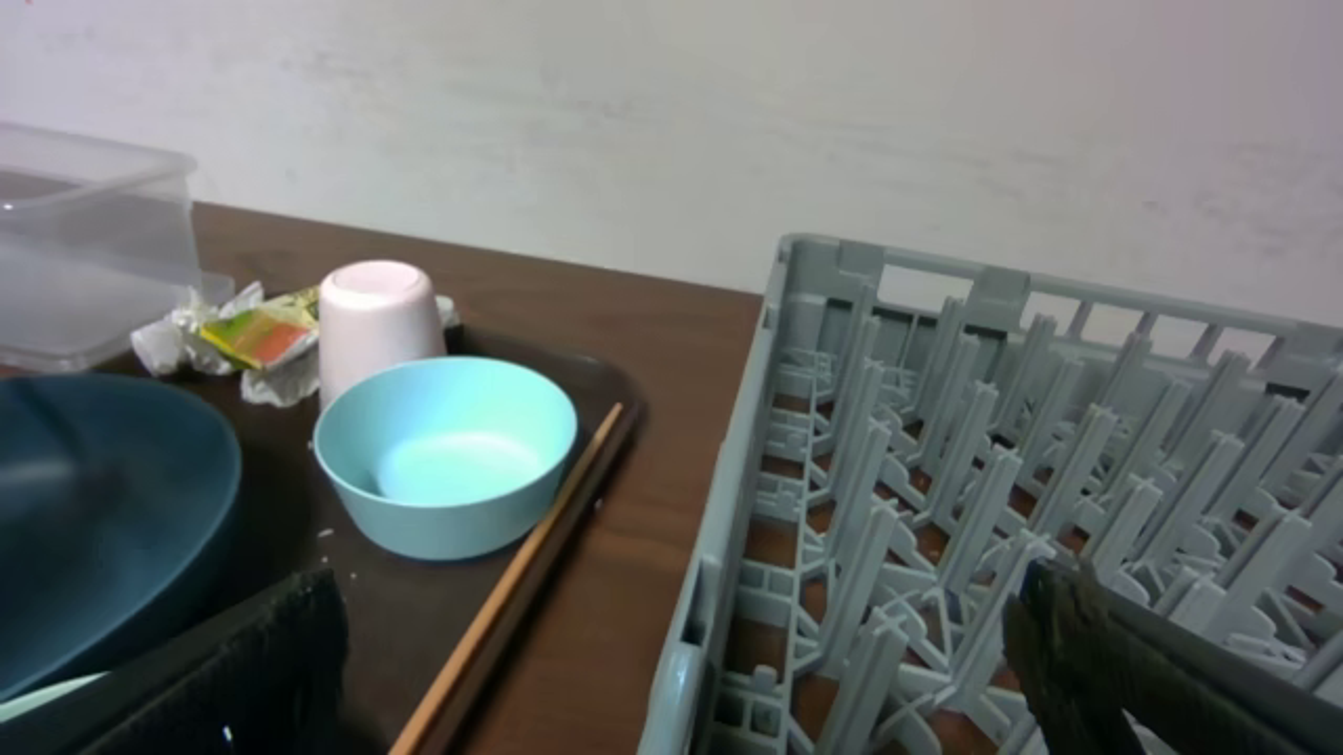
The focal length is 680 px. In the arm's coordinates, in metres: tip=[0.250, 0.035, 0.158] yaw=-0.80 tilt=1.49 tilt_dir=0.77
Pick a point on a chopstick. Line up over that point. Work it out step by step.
Chopstick: pixel (441, 691)
Spot straight below the gripper: below the image
Gap right in the image: about -0.071 m
Gap up in the image: about 0.094 m
Image right, in the arm's axes = (cos(yaw), sin(yaw)) = (cos(-0.80), sin(-0.80)) = (0.697, -0.717)
Image up, in the arm's axes = (-sin(yaw), cos(yaw)) = (0.717, 0.697)
Move = gap right * image right + gap up * image up = -0.071 * (0.697, -0.717) + 0.094 * (0.717, 0.697) = (0.018, 0.116) m
Target = tip + move = (0.250, 0.035) + (0.018, 0.116) = (0.268, 0.151) m
Distance to move = sqrt(0.018^2 + 0.116^2) = 0.117 m
Lined up to begin with (within 0.02 m)? 0.117 >= 0.02, so no
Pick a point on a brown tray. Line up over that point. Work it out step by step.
Brown tray: pixel (412, 598)
Spot straight below the gripper: below the image
Gap right in the image: about -0.096 m
Gap up in the image: about 0.138 m
Image right, in the arm's axes = (cos(yaw), sin(yaw)) = (cos(-0.80), sin(-0.80)) = (0.697, -0.717)
Image up, in the arm's axes = (-sin(yaw), cos(yaw)) = (0.717, 0.697)
Move = gap right * image right + gap up * image up = -0.096 * (0.697, -0.717) + 0.138 * (0.717, 0.697) = (0.032, 0.165) m
Target = tip + move = (0.250, 0.035) + (0.032, 0.165) = (0.282, 0.200) m
Distance to move = sqrt(0.032^2 + 0.165^2) = 0.168 m
Lined up to begin with (within 0.02 m)? 0.168 >= 0.02, so no
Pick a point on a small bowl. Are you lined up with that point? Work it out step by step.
Small bowl: pixel (445, 437)
Spot straight below the gripper: below the image
Gap right in the image: about -0.112 m
Gap up in the image: about 0.242 m
Image right, in the arm's axes = (cos(yaw), sin(yaw)) = (cos(-0.80), sin(-0.80)) = (0.697, -0.717)
Image up, in the arm's axes = (-sin(yaw), cos(yaw)) = (0.717, 0.697)
Move = gap right * image right + gap up * image up = -0.112 * (0.697, -0.717) + 0.242 * (0.717, 0.697) = (0.095, 0.249) m
Target = tip + move = (0.250, 0.035) + (0.095, 0.249) = (0.345, 0.284) m
Distance to move = sqrt(0.095^2 + 0.249^2) = 0.267 m
Lined up (within 0.02 m)? 0.267 >= 0.02, so no
